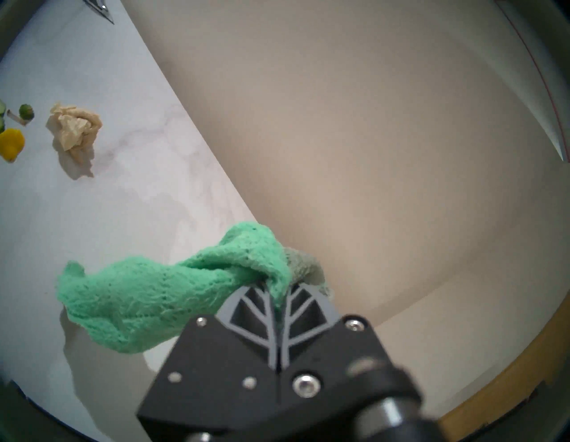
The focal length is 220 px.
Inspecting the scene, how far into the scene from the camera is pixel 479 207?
3.191 feet

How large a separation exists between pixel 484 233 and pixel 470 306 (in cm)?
41.6

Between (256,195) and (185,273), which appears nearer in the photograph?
(185,273)

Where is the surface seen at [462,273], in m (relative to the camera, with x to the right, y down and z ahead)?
(0.961, 0.294, 1.018)

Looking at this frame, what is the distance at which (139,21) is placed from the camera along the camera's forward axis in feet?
2.781

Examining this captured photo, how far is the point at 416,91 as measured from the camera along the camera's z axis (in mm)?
885

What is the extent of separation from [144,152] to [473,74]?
1427 mm

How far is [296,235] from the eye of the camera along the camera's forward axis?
40.29 inches

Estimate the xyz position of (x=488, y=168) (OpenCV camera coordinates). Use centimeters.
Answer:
(106.3, -25.3, 93.0)

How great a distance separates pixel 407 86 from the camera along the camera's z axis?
2.899ft

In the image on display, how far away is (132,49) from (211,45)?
1.433 feet

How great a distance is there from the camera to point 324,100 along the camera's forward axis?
91.4 cm

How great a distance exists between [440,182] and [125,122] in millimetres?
1205

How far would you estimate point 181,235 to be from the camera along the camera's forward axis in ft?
1.007

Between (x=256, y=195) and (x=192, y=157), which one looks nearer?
(x=192, y=157)

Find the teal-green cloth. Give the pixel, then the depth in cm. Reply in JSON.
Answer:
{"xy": [148, 296], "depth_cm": 9.1}

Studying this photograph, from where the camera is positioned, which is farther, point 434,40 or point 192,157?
point 434,40

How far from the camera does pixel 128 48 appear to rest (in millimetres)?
527
